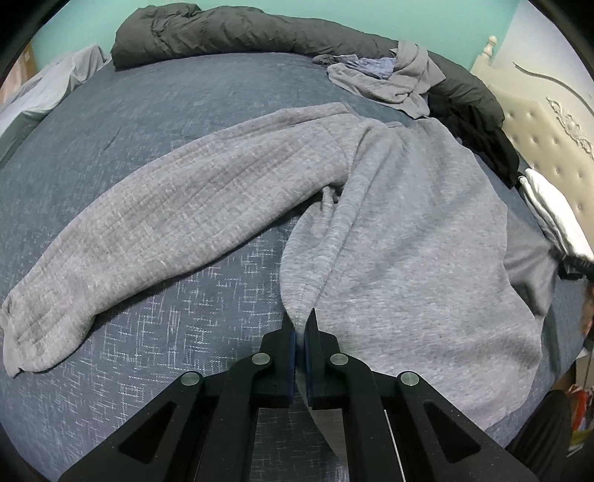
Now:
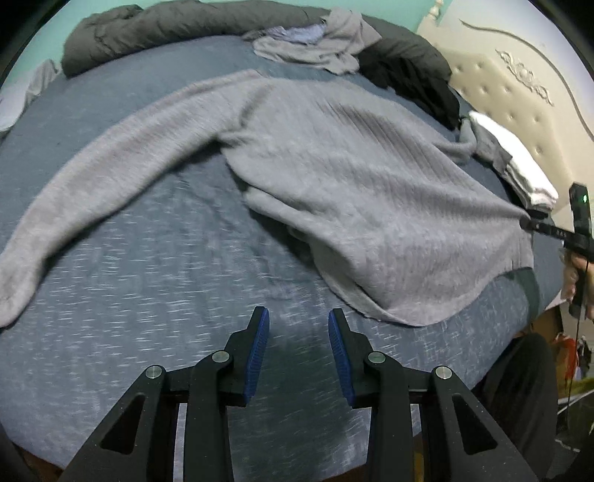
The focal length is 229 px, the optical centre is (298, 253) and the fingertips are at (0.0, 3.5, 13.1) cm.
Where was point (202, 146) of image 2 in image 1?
[313, 197]
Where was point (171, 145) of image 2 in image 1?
[274, 188]
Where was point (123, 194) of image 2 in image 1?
[210, 246]
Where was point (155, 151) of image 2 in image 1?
[252, 192]
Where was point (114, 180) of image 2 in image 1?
[194, 221]
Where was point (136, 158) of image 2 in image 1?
[225, 197]
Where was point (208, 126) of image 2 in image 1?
[320, 173]
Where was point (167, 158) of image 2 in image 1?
[270, 206]
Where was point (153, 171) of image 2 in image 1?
[252, 221]
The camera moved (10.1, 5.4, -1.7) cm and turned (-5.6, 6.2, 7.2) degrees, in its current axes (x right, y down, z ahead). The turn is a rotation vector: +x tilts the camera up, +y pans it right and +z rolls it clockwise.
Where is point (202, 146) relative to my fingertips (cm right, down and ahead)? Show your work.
Match in image 1: (313, 197)
Lens distortion: too large to triangulate
Estimated depth ~ 24.4 cm
Right of the camera ~ -11.8 cm
Down from the camera ~ -13.3 cm
Offset = (right, down, depth) - fingertips = (-11.8, -13.3, 24.4) - (0.0, 3.5, 13.1) = (-11.8, -16.8, 11.3) cm
Between the fingers? no
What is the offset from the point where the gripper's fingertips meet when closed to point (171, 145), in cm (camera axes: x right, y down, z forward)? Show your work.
Match in image 1: (274, 188)
Lens distortion: too large to triangulate
Estimated depth ~ 22.9 cm
Right of the camera ~ -15.6 cm
Down from the camera ~ -13.4 cm
Offset = (right, down, depth) - fingertips = (-15.6, -13.4, 22.9) - (0.0, 3.5, 13.1) = (-15.6, -16.9, 9.8) cm
Between the fingers? no
